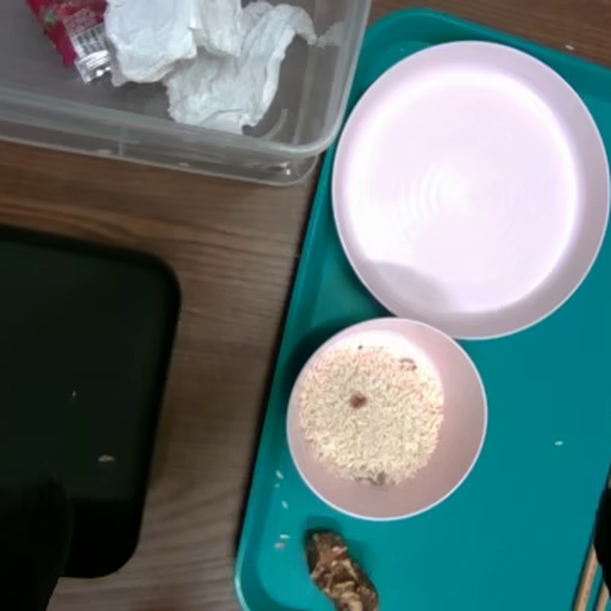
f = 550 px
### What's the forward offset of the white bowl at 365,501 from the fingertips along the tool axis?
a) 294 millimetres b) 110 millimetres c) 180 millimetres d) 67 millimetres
c

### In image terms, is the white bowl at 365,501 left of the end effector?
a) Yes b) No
b

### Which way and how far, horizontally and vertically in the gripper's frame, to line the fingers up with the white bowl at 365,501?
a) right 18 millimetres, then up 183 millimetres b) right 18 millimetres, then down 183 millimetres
b

